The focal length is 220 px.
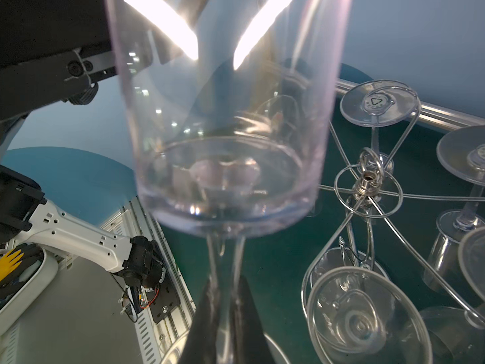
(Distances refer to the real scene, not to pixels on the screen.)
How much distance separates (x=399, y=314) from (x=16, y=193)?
49.3 cm

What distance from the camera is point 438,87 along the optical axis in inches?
21.81

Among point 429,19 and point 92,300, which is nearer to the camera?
point 429,19

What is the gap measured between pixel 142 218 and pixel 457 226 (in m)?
0.742

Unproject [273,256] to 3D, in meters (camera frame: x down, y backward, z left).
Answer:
(0.159, -0.556, -0.068)

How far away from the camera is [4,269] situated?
24.28 inches

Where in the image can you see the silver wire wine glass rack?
(365, 183)

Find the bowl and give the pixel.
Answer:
(219, 116)

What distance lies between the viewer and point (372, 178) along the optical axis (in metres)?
0.220

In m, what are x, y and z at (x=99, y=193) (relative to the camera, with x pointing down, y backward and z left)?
(0.032, -0.724, 0.489)

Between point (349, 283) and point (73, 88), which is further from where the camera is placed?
point (349, 283)

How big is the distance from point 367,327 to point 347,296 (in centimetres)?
1.9

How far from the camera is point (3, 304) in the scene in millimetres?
624

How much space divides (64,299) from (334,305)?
0.794 metres

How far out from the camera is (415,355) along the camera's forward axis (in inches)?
6.27

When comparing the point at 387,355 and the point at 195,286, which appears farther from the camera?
the point at 195,286

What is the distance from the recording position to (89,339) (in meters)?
0.560

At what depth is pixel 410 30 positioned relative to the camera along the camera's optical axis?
1.695 ft

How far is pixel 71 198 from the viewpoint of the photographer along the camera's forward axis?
0.679 m
